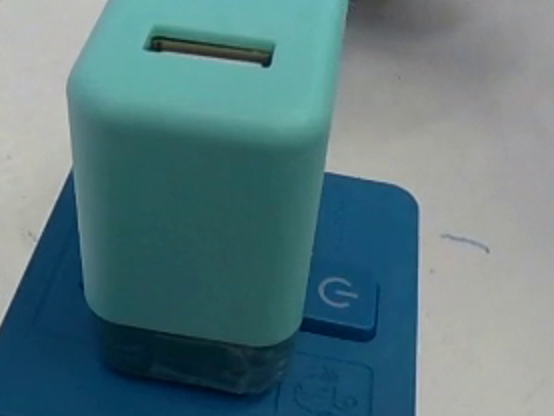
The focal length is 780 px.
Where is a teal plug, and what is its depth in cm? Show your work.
Location: (201, 91)
Edge pixels: (73, 132), (322, 169)
Size in the image = √((322 − 73)² + (169 − 132)²) = 252 px
Real size ≈ 2.4 cm
Distance from the camera = focal length × real size ÷ size in the image = 780 × 2.4 ÷ 252 = 7.4 cm
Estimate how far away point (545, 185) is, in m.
0.35
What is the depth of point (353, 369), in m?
0.11
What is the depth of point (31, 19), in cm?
25.7
